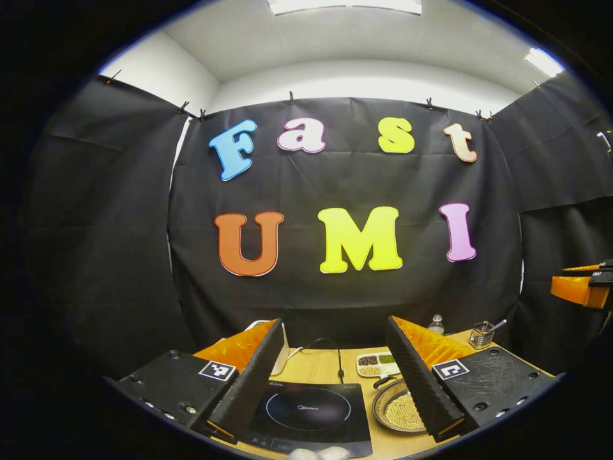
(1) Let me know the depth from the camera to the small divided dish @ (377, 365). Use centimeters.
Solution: 49.5 cm
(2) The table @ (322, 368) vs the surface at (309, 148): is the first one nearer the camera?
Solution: Yes
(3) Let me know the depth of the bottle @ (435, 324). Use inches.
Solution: 18.2 in
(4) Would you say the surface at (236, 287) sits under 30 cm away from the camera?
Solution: No
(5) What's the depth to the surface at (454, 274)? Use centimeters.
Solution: 68.0 cm
